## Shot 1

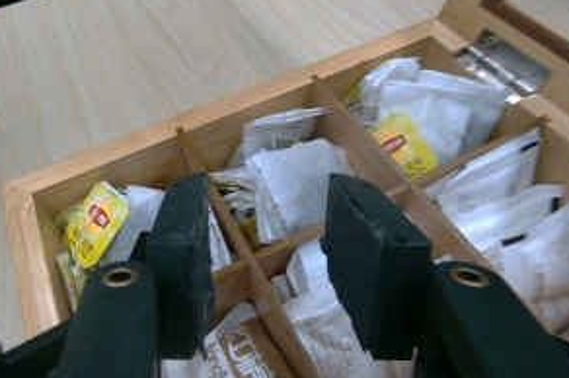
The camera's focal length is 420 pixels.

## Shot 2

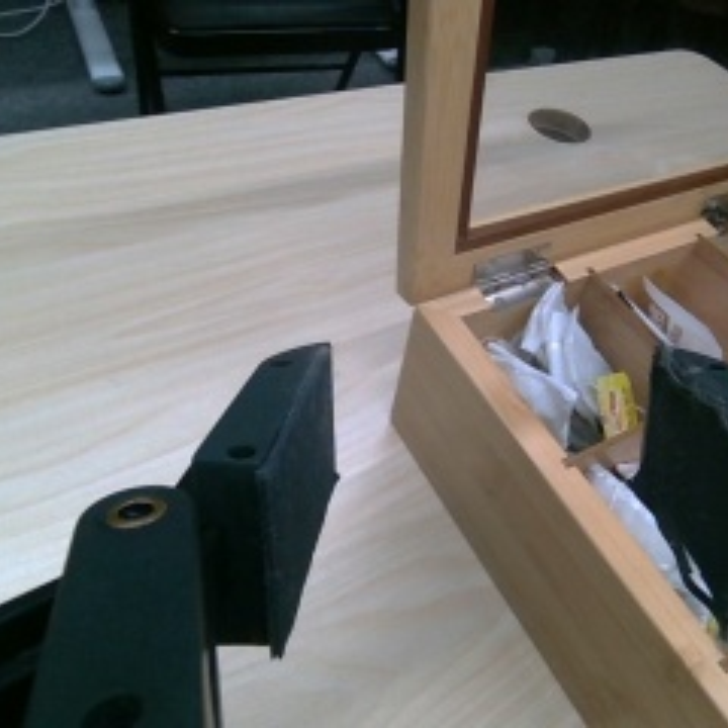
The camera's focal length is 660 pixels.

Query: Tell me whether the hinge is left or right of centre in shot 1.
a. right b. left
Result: a
